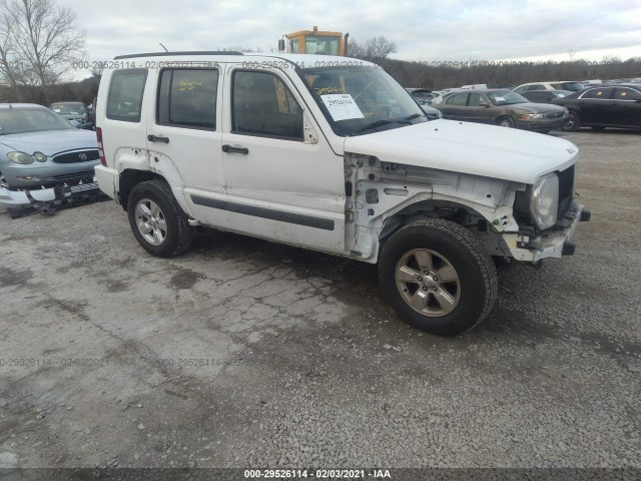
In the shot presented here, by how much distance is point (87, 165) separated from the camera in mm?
7500

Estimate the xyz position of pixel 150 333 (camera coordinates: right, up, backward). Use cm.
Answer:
(-130, -71, -359)

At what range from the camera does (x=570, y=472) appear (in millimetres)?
2225

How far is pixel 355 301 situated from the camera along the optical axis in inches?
156

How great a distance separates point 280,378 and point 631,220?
16.4ft

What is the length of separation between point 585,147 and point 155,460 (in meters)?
12.5

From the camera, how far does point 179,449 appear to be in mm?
2447

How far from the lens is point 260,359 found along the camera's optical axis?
3.19m

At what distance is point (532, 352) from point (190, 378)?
2.26 meters

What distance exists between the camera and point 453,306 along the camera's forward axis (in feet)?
10.6

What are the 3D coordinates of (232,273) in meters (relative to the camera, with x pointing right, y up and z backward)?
(-0.87, -0.32, -4.64)

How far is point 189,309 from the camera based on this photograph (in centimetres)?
395

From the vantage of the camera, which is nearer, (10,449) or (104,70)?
(10,449)

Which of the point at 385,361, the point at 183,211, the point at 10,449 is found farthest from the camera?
the point at 183,211

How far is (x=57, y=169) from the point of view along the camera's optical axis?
23.3 ft

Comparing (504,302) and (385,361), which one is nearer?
(385,361)

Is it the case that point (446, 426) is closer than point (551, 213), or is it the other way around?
point (446, 426)

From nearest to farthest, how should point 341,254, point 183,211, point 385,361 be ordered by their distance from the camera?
point 385,361, point 341,254, point 183,211

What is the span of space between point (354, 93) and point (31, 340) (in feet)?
10.5

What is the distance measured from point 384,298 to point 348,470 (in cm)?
176

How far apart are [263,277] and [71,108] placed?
20639 mm

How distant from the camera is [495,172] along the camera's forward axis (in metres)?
2.88

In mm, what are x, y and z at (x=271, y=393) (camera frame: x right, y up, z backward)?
(-295, -928, -2848)
